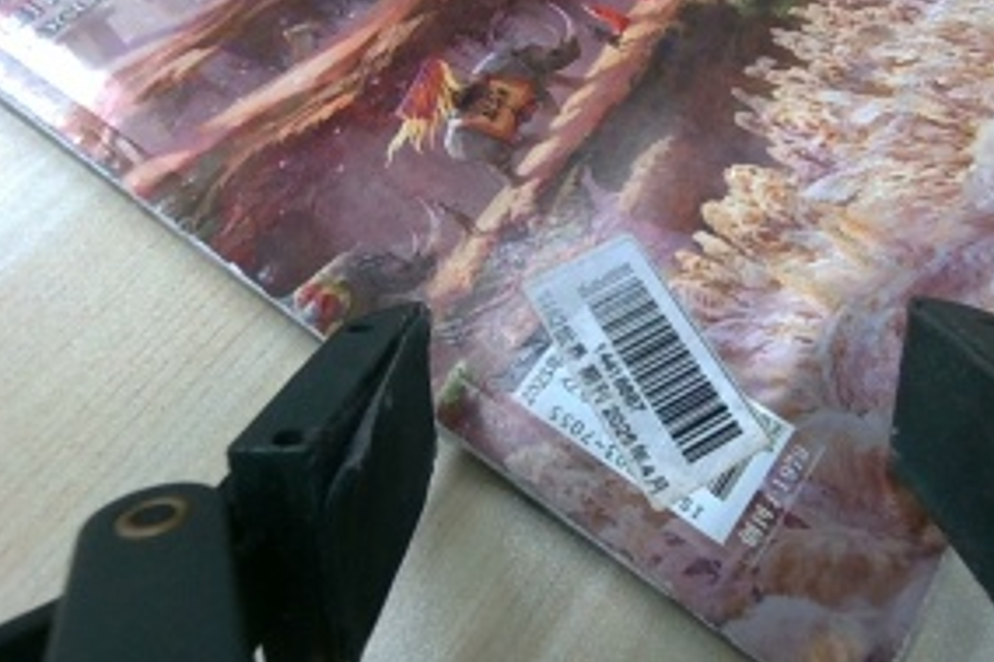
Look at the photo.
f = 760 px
- Test: the white barcode sticker at (663, 397) width greater than 3 centimeters?
- No.
- What length does the white barcode sticker at (663, 397) have (centimeters)?
- 3.8 centimeters.
- How far into the scene is the cover, counting from the camera (centimeters)?
- 13.3 centimeters.
